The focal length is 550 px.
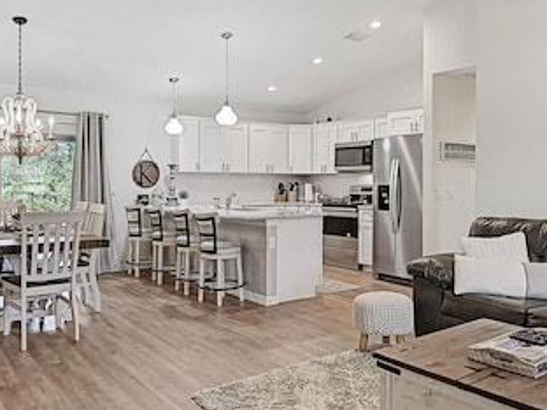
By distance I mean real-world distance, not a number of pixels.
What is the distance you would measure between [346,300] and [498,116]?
2.41 m

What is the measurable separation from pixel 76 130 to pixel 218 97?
213 centimetres

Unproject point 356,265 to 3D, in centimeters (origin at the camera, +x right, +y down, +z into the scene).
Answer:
(118, 84, 770)

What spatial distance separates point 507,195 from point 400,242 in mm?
2282

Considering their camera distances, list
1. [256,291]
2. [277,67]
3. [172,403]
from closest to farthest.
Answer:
[172,403] < [256,291] < [277,67]

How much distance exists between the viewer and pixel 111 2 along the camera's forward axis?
5113 mm

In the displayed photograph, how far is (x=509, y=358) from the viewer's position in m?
2.22

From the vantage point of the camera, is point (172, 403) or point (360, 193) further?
point (360, 193)

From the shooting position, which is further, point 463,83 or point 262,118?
point 262,118

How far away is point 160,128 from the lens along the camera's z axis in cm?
818

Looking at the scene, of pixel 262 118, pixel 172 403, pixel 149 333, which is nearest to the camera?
pixel 172 403

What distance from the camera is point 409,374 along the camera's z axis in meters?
2.38

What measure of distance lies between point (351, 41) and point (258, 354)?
429 cm

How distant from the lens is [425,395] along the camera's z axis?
91.8 inches

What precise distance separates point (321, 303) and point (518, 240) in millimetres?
2304

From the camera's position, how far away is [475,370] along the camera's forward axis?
88.7 inches

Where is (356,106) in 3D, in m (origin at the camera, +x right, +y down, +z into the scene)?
(1.33, -1.57, 8.59)

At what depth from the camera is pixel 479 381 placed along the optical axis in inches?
84.4

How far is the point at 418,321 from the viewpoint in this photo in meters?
3.94

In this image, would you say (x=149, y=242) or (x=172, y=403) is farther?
(x=149, y=242)

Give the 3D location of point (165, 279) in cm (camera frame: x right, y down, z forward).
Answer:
(-136, 94, 707)

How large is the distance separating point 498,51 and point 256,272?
3126 mm

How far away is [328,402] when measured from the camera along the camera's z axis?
310cm
